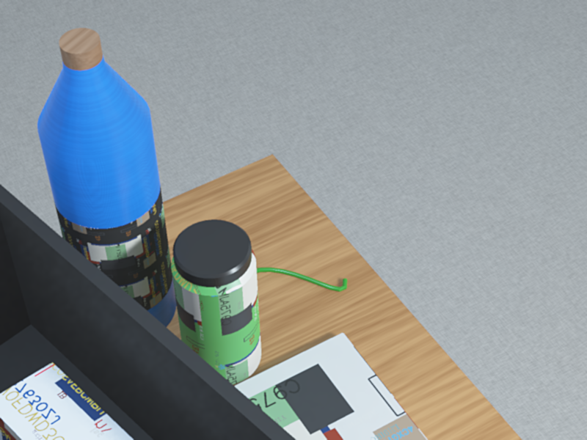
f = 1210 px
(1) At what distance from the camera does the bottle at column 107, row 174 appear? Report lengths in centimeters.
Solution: Around 92.7 centimeters.
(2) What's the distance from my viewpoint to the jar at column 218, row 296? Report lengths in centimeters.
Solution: Around 95.5 centimeters.
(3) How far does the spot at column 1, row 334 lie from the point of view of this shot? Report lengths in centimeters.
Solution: Around 107.5 centimeters.
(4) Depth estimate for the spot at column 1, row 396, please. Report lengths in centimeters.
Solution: Around 92.3 centimeters.
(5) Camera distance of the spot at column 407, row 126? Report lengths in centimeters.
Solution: Around 263.4 centimeters.
